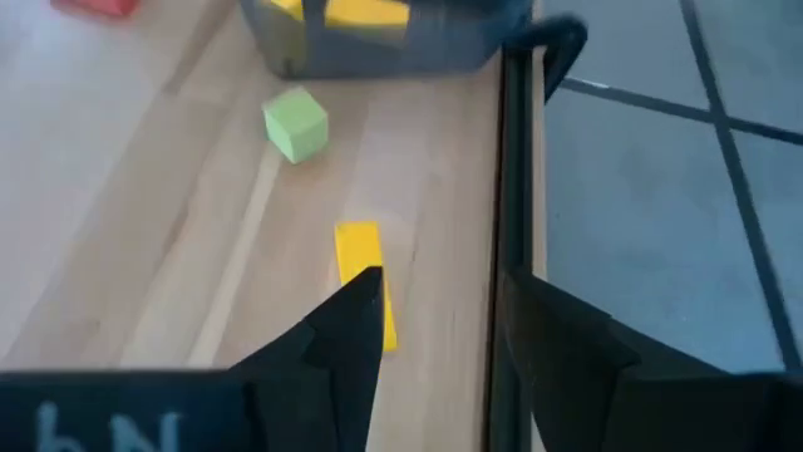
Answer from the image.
In the wrist view, the vertical jog that puts the tool tip in line with the small light green block at [296, 119] is three centimetres up.
The Euclidean distance from the gripper fingertips to the yellow block at [358, 246] is fourteen centimetres.
Relative to the end effector, the small light green block at [296, 119] falls on the left.
The axial distance from the jaws to the small light green block at [296, 119] is sixteen centimetres.
